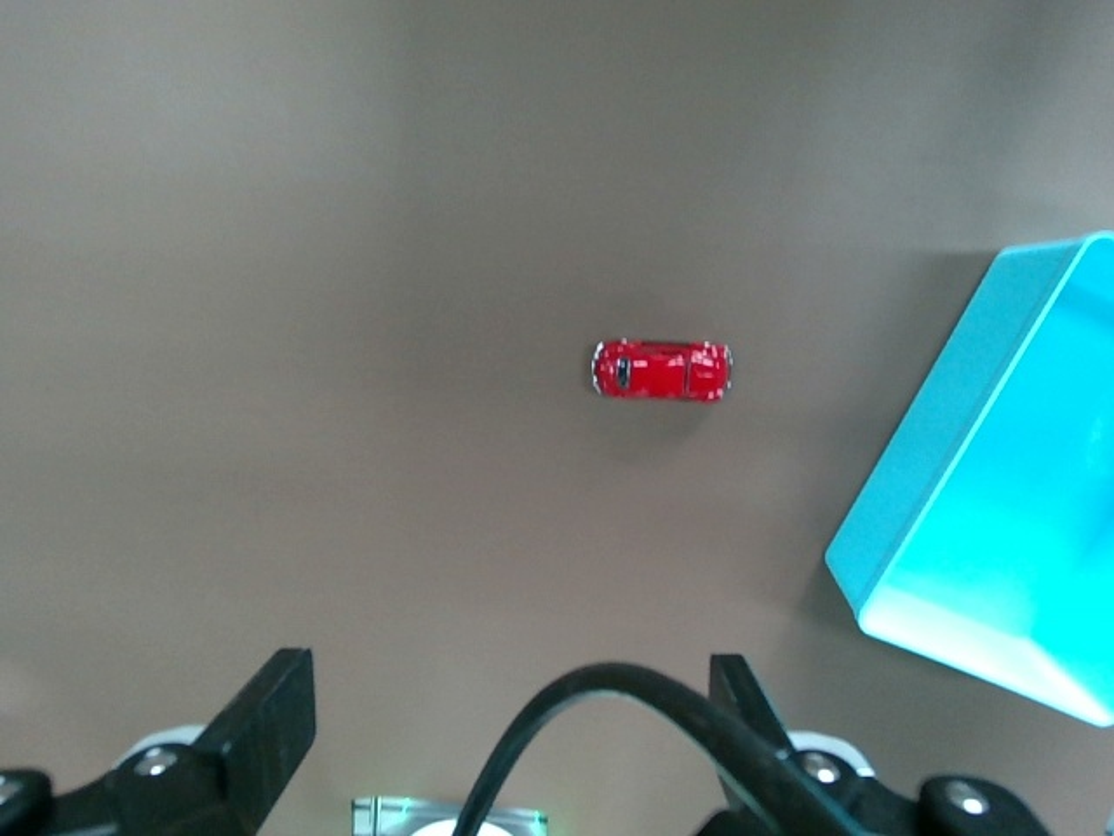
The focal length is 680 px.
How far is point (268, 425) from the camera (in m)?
0.526
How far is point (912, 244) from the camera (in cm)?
48.0
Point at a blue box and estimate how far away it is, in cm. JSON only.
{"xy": [972, 547], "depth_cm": 53.5}
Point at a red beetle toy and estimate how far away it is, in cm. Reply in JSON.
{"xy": [629, 366], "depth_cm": 47.3}
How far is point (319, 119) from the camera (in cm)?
45.7
